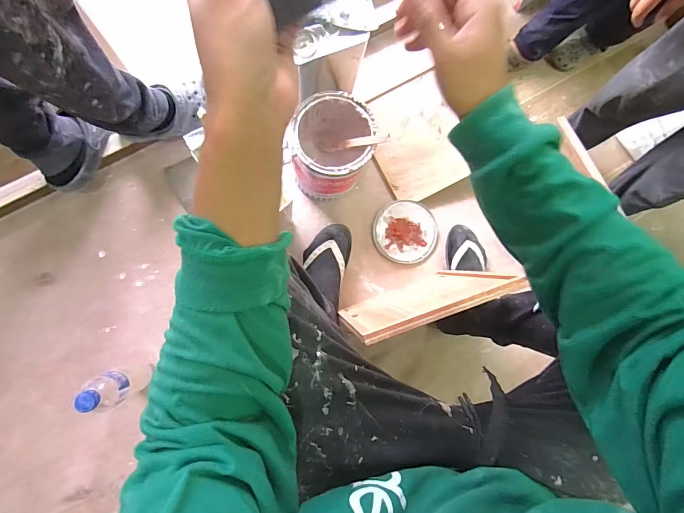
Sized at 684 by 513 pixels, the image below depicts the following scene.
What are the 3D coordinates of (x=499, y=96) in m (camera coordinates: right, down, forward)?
(0.135, -0.137, 0.307)

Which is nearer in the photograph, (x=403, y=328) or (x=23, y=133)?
(x=403, y=328)

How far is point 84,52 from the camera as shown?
0.485 meters

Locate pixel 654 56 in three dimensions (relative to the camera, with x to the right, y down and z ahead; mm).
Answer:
(622, -399, 713)

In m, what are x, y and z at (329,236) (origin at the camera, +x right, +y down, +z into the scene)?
(-0.028, -0.045, 0.805)

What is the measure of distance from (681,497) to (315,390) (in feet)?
0.919

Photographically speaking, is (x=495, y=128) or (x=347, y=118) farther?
(x=347, y=118)

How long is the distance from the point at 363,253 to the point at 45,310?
0.671 m

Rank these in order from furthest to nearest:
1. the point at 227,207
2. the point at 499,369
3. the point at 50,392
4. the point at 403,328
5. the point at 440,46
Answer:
the point at 499,369 > the point at 50,392 > the point at 403,328 > the point at 440,46 > the point at 227,207

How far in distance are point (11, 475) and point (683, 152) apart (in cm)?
156.0

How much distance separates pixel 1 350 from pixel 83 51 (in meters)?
0.595

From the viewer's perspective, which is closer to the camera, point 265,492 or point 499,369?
point 265,492

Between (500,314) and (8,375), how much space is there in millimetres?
961

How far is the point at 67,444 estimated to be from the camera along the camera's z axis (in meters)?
0.737

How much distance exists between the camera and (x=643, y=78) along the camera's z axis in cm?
74.2

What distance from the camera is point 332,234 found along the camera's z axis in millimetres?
805

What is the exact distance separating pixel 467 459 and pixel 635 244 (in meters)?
0.289

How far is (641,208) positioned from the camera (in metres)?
0.982

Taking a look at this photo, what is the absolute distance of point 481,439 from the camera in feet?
1.383

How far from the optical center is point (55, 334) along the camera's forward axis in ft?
2.387

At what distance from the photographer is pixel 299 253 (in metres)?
0.824

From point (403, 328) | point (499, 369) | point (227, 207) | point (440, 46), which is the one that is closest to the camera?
point (227, 207)

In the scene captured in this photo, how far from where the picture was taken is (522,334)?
669 millimetres
